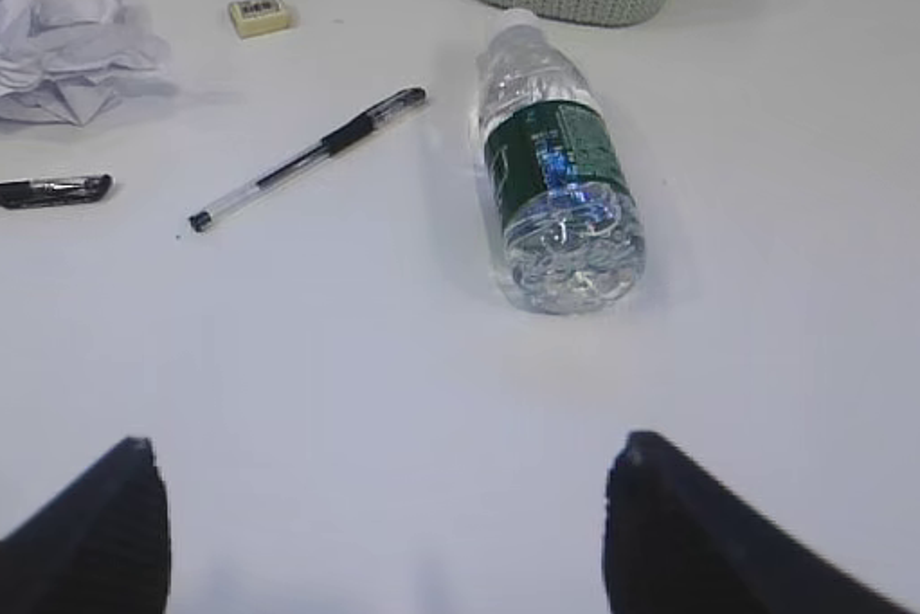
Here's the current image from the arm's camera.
Q: left or right of the jaws: the paper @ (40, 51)
A: left
Q: How far is it from the fingertips to the small eraser in centimeters?
A: roughly 44.1 cm
Q: By how much should the gripper move forward to bring its tips level with the paper in centimeters?
A: roughly 33.5 cm
Q: Relative to my gripper, is the bottle @ (573, 231) on the left or the right?
A: right
